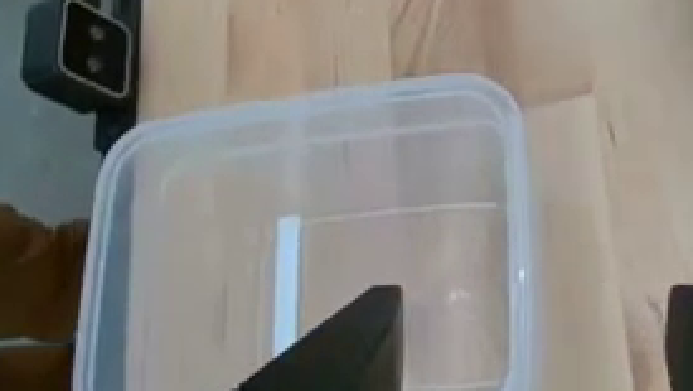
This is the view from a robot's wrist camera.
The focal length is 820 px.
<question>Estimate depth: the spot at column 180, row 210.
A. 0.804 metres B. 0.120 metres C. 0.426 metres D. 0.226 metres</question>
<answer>C. 0.426 metres</answer>
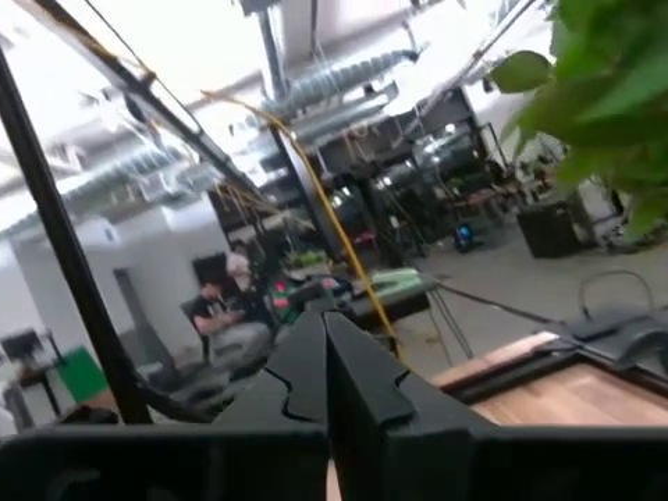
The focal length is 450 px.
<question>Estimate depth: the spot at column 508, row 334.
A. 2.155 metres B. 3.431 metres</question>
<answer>B. 3.431 metres</answer>
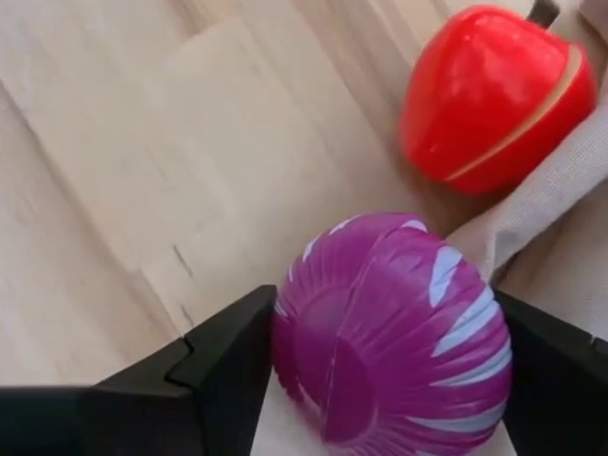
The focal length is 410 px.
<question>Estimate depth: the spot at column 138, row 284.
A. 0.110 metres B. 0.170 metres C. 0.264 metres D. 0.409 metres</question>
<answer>B. 0.170 metres</answer>
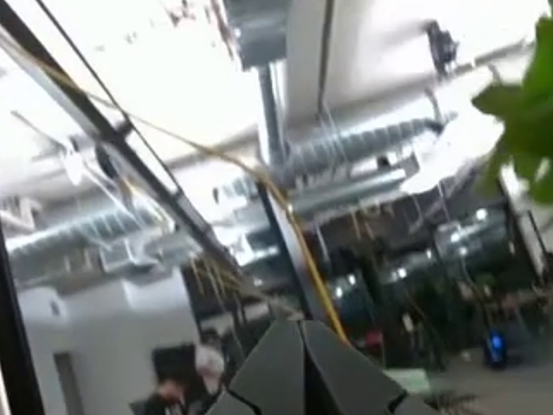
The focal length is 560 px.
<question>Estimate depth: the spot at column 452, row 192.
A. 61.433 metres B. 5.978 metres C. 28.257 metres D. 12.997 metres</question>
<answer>B. 5.978 metres</answer>
